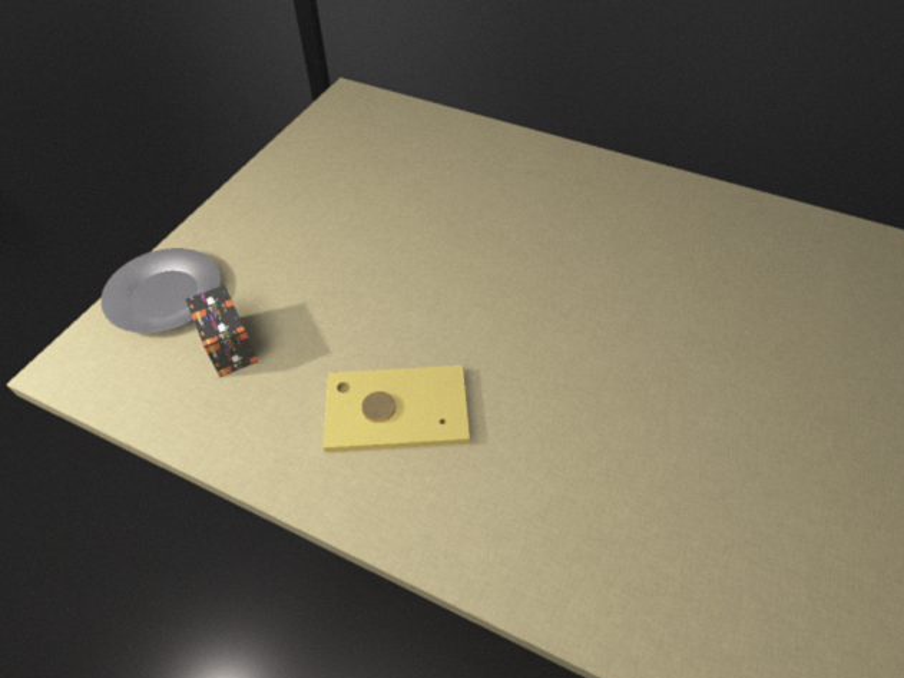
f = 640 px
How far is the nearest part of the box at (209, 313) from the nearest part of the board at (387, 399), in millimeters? 107
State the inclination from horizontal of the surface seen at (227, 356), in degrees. 90
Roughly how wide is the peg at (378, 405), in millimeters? 45
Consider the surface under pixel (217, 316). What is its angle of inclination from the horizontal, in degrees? 0
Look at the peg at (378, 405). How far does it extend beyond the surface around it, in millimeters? 7
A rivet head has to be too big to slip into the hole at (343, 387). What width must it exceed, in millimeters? 19
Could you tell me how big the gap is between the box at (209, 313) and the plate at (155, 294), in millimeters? 15
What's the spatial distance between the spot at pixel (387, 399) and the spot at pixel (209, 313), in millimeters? 270
